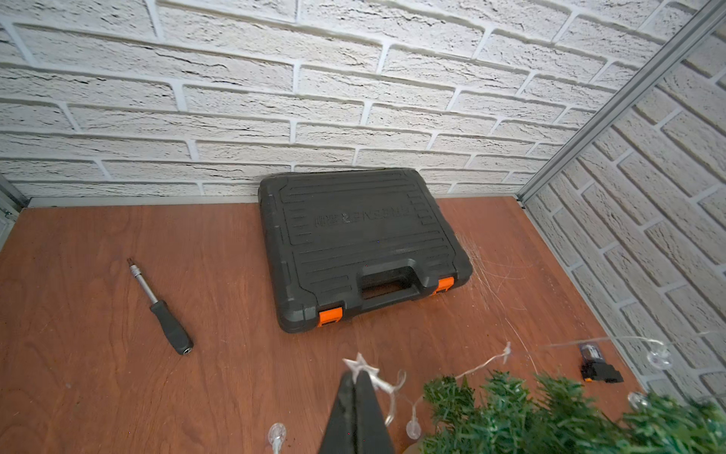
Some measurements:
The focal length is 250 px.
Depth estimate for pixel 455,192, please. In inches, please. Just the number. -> 29.5
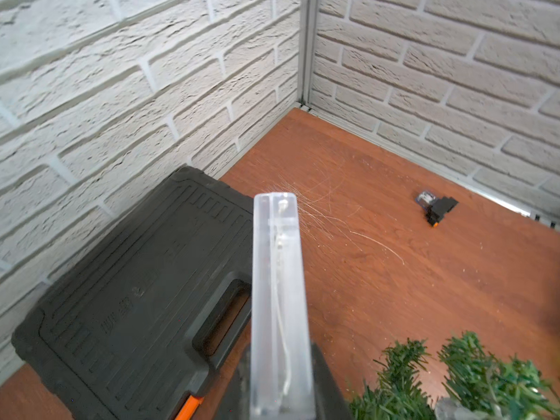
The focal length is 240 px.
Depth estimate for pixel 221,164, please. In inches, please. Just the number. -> 23.5
